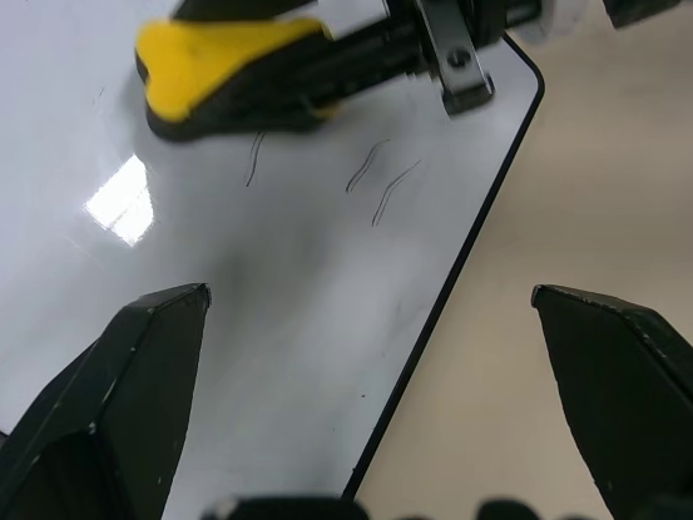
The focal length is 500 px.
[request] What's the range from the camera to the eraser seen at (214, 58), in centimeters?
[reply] Approx. 15.1 centimeters
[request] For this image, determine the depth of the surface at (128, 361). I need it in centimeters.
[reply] Approx. 6.6 centimeters
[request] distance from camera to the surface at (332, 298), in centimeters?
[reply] Approx. 18.1 centimeters
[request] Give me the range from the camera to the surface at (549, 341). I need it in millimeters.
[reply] Approx. 101 millimeters
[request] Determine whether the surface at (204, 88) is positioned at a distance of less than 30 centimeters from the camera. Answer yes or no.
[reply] Yes
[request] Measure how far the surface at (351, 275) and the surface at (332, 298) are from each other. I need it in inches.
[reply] Approx. 0.5 inches
